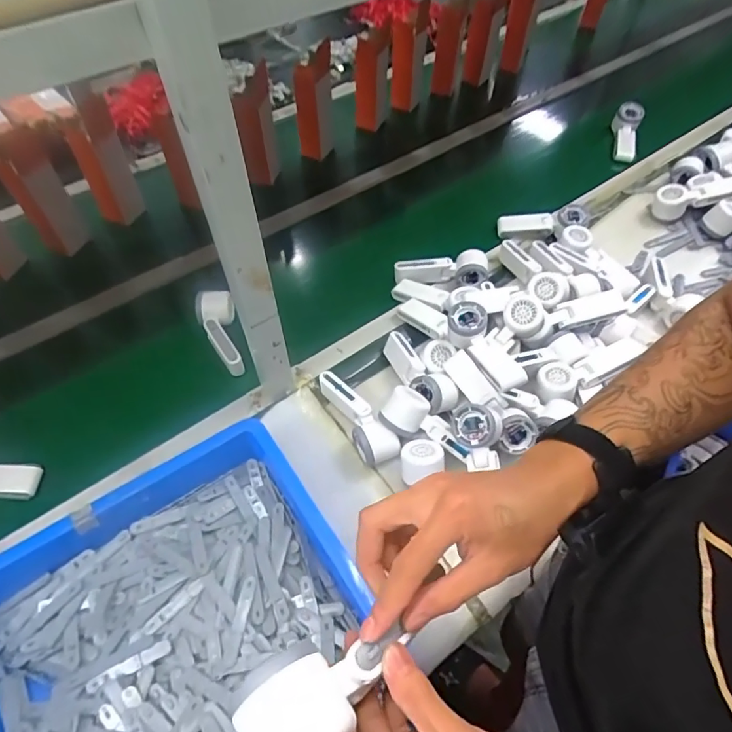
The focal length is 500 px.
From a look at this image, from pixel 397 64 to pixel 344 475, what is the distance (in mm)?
1074

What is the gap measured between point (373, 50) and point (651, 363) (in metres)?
1.091

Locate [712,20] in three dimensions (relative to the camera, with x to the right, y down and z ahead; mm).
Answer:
(1135, -1133, 1645)

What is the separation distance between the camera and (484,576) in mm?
321

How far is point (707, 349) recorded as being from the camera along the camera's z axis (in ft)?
1.267

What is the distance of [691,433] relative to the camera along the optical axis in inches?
15.17

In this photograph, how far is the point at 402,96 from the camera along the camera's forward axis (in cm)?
135.9

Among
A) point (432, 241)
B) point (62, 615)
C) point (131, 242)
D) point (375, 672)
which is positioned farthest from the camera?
point (432, 241)

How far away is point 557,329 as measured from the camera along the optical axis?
78.2 cm

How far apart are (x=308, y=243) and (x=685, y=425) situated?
2.793 ft

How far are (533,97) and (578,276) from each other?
0.680 m

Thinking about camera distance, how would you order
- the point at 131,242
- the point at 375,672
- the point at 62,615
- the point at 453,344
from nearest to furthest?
the point at 375,672 < the point at 62,615 < the point at 453,344 < the point at 131,242

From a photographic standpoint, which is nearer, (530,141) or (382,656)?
(382,656)

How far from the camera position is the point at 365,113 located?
124.8 cm

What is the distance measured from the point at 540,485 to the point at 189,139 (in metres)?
0.391

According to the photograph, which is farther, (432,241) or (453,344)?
(432,241)

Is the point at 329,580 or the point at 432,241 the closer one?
the point at 329,580

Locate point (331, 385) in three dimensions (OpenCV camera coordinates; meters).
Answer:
(-0.051, 0.030, 0.745)

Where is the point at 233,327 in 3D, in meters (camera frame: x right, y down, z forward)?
(-0.224, -0.065, 0.847)

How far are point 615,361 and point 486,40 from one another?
3.375 feet

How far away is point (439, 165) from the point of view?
3.933 ft

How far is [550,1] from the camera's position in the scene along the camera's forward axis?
171.4 cm

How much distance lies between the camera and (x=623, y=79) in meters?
1.458
